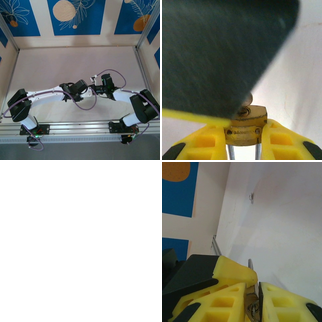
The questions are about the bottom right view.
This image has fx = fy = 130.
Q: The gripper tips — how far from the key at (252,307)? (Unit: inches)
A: ~0.8 inches
